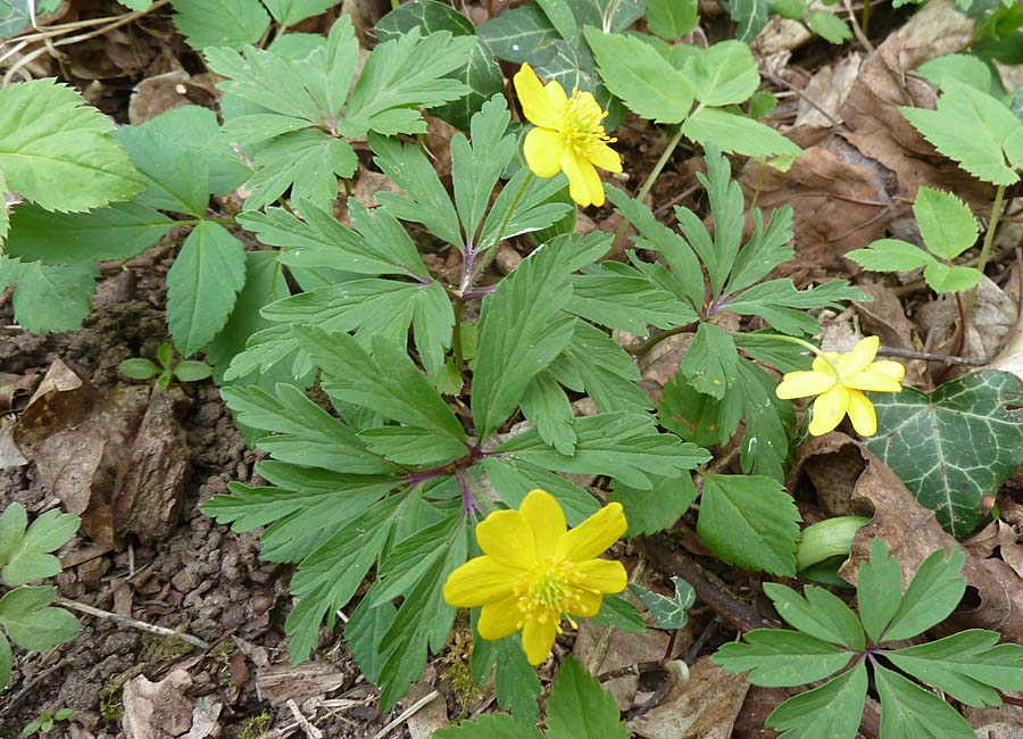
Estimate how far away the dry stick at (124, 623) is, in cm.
19.4
